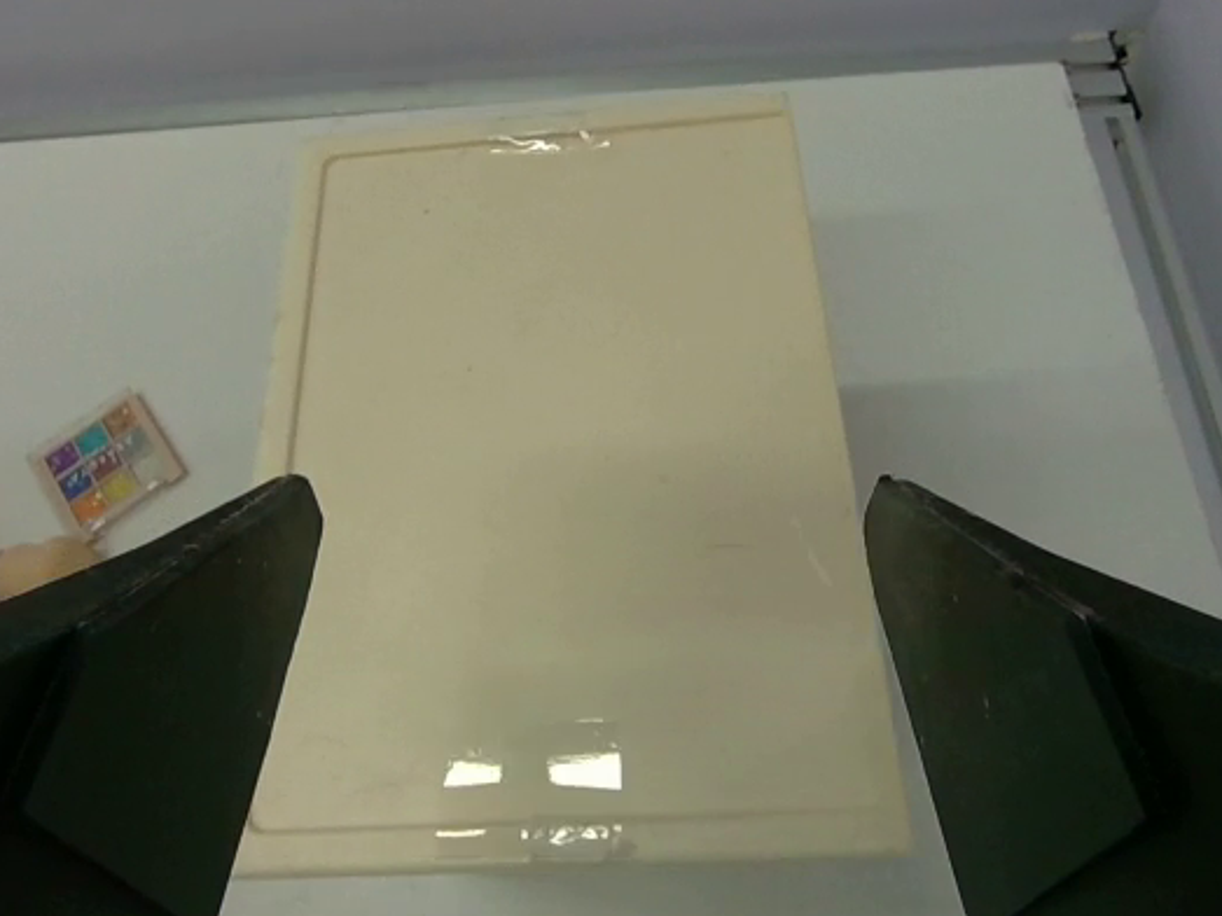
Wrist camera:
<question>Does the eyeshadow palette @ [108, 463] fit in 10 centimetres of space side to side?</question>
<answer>yep</answer>
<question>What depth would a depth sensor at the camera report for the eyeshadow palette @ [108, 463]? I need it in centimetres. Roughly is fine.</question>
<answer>I'd estimate 54 centimetres.</answer>
